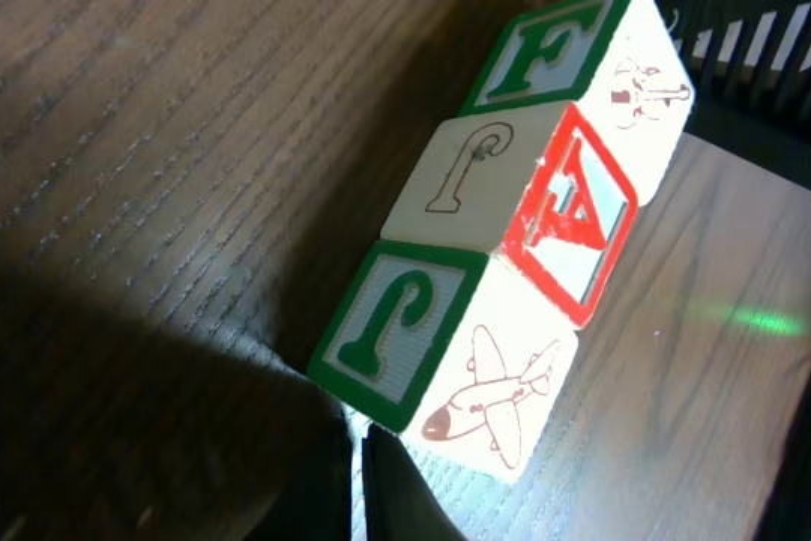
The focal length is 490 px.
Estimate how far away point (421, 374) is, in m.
0.071
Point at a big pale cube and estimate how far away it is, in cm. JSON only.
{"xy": [448, 347], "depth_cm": 7.0}
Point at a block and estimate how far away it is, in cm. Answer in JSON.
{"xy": [584, 51], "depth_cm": 8.3}
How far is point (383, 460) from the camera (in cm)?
7.5
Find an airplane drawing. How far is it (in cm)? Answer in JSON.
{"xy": [481, 406], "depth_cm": 7.6}
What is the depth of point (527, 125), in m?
0.082
